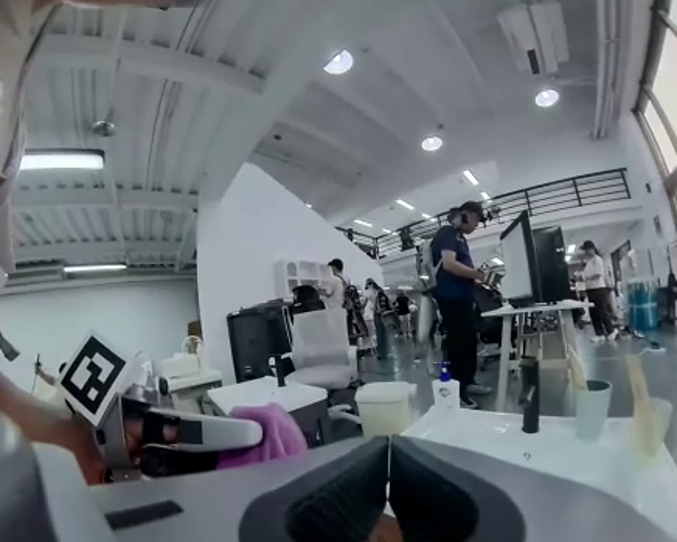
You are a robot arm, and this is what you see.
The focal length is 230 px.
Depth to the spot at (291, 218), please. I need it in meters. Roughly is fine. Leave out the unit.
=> 4.52
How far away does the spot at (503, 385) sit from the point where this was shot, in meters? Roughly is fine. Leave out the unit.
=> 1.00
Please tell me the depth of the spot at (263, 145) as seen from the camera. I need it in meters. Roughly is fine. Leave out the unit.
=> 6.47
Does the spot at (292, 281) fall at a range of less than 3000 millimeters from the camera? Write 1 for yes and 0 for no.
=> 0
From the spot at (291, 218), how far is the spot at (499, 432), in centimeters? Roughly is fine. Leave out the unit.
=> 453
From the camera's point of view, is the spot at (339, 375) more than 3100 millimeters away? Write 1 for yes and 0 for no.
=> 0
